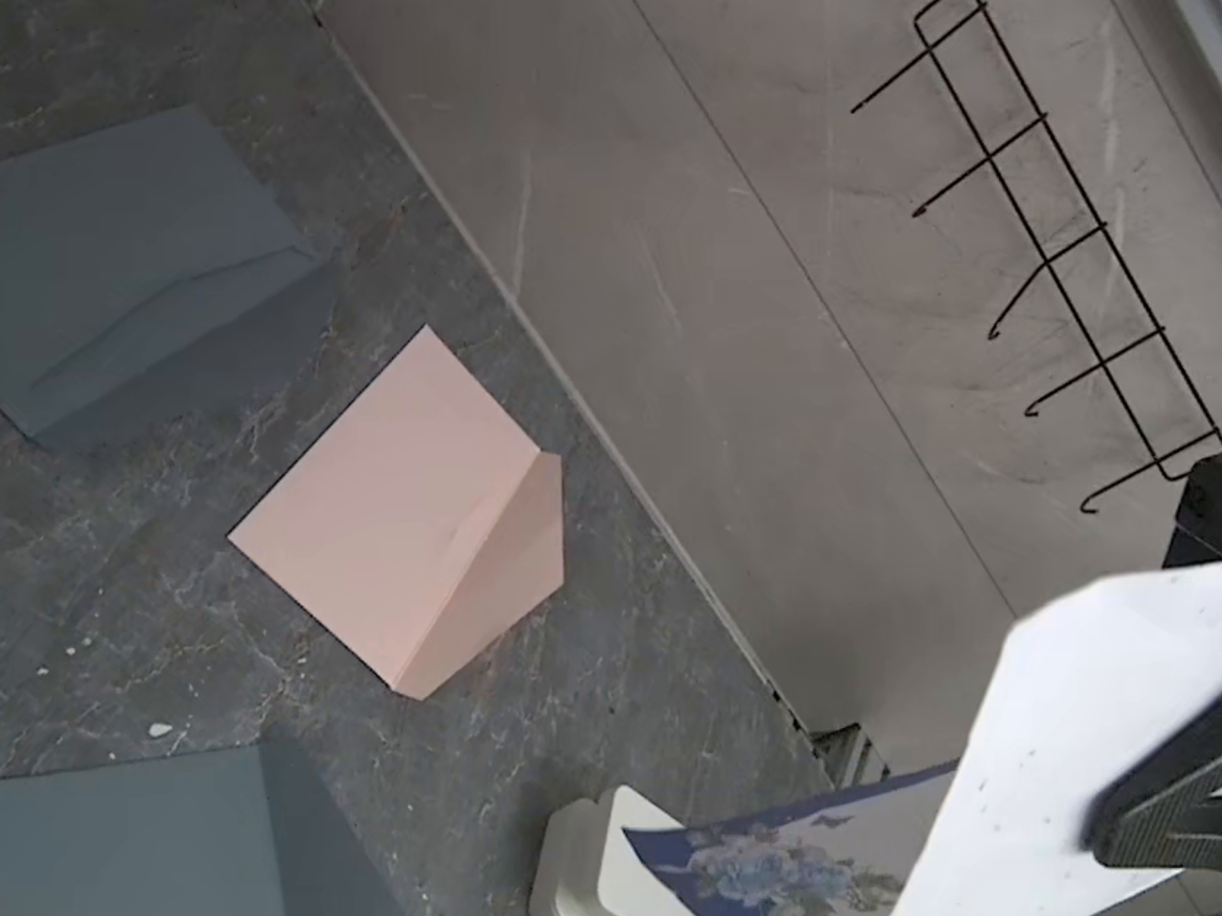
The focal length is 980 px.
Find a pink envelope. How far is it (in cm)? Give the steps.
Position in the image: (408, 526)
Endpoints: (325, 431), (522, 615)
Apparent size = √((522 - 325)² + (615 - 431)²) = 270 px
Real size ≈ 15.4 cm
Depth = focal length × real size / apparent size = 980 × 15.4 / 270 = 55.9 cm
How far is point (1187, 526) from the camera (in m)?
0.236
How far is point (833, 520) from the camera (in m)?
0.810
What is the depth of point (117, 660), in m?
0.419
